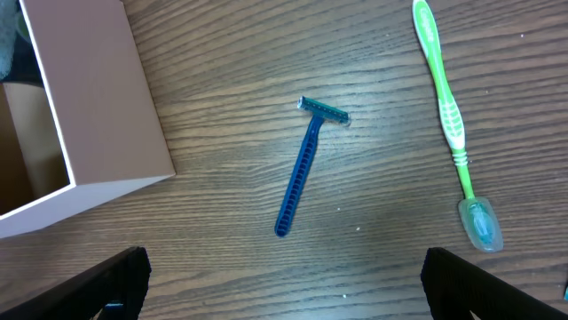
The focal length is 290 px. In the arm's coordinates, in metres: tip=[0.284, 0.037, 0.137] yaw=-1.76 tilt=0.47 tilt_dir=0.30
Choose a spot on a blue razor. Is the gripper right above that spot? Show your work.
Blue razor: at (306, 169)
Spot straight below the gripper: (324, 198)
Offset right in the picture ≈ -0.014 m
Offset up in the picture ≈ 0.025 m
Picture right, in the arm's axes = (cos(yaw), sin(yaw)) = (cos(-1.76), sin(-1.76)) = (-0.188, -0.982)
Picture up, in the arm's axes = (-sin(yaw), cos(yaw)) = (0.982, -0.188)
Move = offset right × picture right + offset up × picture up = -0.014 × (-0.188, -0.982) + 0.025 × (0.982, -0.188) = (0.027, 0.009) m
Target = tip + move = (0.284, 0.037) + (0.027, 0.009) = (0.311, 0.046) m
Length of the move = √(0.027² + 0.009²) = 0.028 m
Lined up (within 0.02 m)? 0.028 ≥ 0.02, so no
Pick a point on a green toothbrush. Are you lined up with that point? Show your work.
Green toothbrush: at (448, 110)
Spot straight below the gripper: (324, 198)
Offset right in the picture ≈ 0.090 m
Offset up in the picture ≈ 0.069 m
Picture right, in the arm's axes = (cos(yaw), sin(yaw)) = (cos(-1.76), sin(-1.76)) = (-0.188, -0.982)
Picture up, in the arm's axes = (-sin(yaw), cos(yaw)) = (0.982, -0.188)
Move = offset right × picture right + offset up × picture up = 0.090 × (-0.188, -0.982) + 0.069 × (0.982, -0.188) = (0.051, -0.101) m
Target = tip + move = (0.284, 0.037) + (0.051, -0.101) = (0.335, -0.064) m
Length of the move = √(0.051² + (-0.101)²) = 0.113 m
Lined up (within 0.02 m)? 0.113 ≥ 0.02, so no
